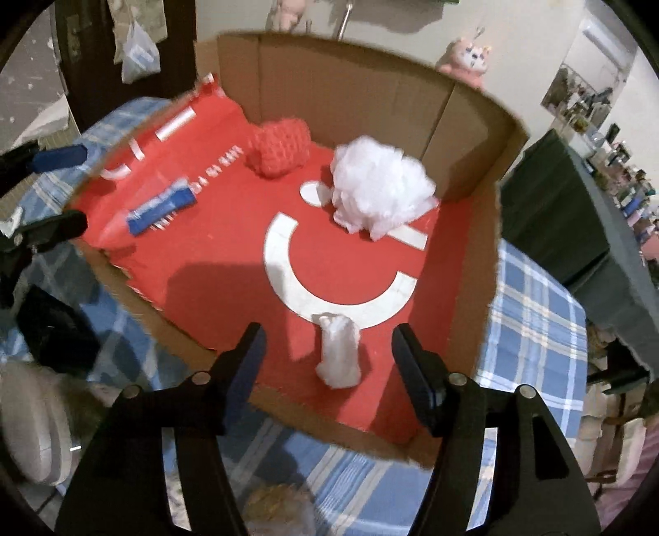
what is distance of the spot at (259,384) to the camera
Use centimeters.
15.4 centimetres
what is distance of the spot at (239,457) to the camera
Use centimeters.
13.3 centimetres
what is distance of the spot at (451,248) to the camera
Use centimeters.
22.0 centimetres
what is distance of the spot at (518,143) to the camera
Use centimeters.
15.6 centimetres
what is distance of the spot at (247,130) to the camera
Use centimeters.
29.6 centimetres
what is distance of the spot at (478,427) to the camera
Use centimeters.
4.9 centimetres
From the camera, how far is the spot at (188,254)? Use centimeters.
20.1 centimetres
